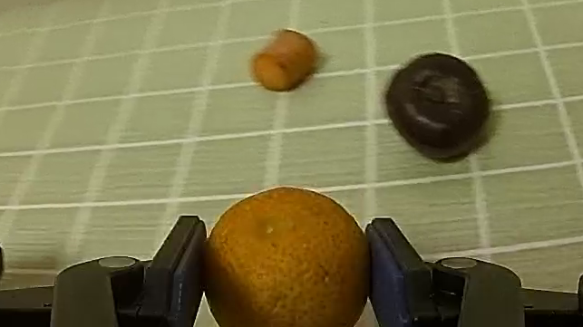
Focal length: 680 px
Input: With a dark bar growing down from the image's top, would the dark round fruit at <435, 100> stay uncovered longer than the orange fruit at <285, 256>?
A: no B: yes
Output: A
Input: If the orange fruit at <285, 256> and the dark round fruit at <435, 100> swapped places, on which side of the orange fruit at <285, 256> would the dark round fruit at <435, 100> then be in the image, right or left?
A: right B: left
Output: B
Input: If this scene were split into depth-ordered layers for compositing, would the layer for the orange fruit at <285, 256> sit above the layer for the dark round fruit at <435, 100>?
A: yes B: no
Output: A
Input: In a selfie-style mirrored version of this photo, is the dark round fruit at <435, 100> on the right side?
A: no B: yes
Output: A
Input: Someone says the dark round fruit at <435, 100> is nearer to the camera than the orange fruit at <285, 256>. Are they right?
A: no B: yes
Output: A
